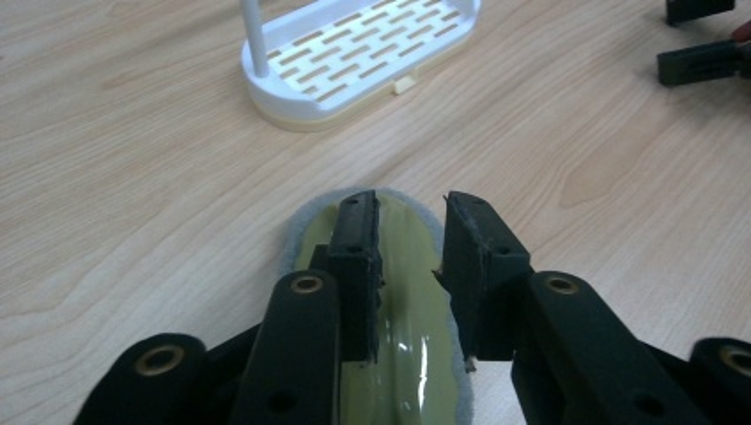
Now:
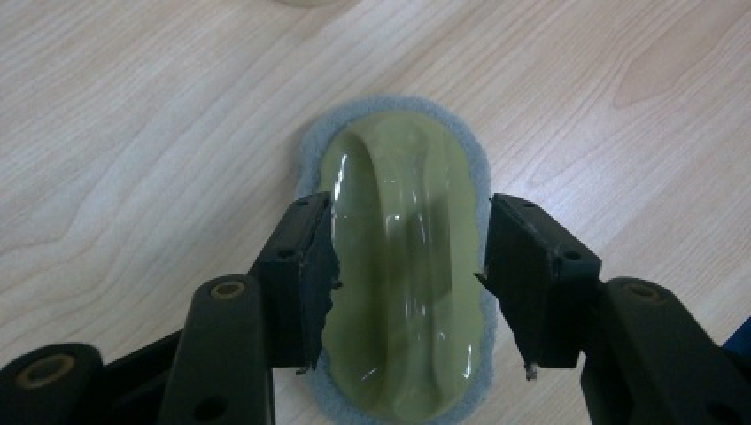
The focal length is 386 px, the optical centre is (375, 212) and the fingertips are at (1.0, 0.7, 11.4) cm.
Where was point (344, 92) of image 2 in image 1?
[329, 192]
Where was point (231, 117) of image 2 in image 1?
[232, 208]
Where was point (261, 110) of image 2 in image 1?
[258, 203]
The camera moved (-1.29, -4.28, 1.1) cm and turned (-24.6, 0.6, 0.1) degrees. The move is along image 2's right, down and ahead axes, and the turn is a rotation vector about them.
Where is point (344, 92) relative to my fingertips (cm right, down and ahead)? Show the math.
Match in image 1: (329, 192)
Lens distortion: small
Without the rotation = (329, 192) rotated by (24.6, -0.6, -0.1) degrees = (319, 10)
Disparity in y = 10 − 92 = -82 px
Pixels from centre = 10 − 212 = -202 px
Depth = (focal length × move down − pixels from centre × move ahead) / disparity = (386 × (-4.28) − (-202) × 1.1) / (-82) = (-1652.08 − (-222.2)) / (-82) = -1429.88 / (-82) = 17.4 cm
Right of the camera = (x − centre x) × depth / focal length = (344 − 375) × 17.4 / 386 = -1.4 cm
Down from the camera = (y − centre y) × depth / focal length = (92 − 212) × 17.4 / 386 = -5.4 cm
From the fingertips = (right, down, depth) − fingertips = (-1.4, -5.4, 17.4) − (1.0, 0.7, 11.4) = (-2.4, -6.1, 6.0) cm
Would closing now pinch that exact spot? no
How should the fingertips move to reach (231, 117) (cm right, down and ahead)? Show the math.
Match in image 1: (232, 208)
Lens distortion: small
Without the rotation = (232, 208) rotated by (24.6, -0.6, -0.1) degrees = (212, 30)
Disparity in y = 30 − 117 = -87 px
Pixels from centre = 30 − 212 = -182 px
Depth = (focal length × move down − pixels from centre × move ahead) / disparity = (386 × (-4.28) − (-182) × 1.1) / (-87) = (-1652.08 − (-200.2)) / (-87) = -1451.88 / (-87) = 16.7 cm
Right of the camera = (x − centre x) × depth / focal length = (231 − 375) × 16.7 / 386 = -6.2 cm
Down from the camera = (y − centre y) × depth / focal length = (117 − 212) × 16.7 / 386 = -4.1 cm
From the fingertips = (right, down, depth) − fingertips = (-6.2, -4.1, 16.7) − (1.0, 0.7, 11.4) = (-7.2, -4.8, 5.3) cm
Would closing now pinch that exact spot? no
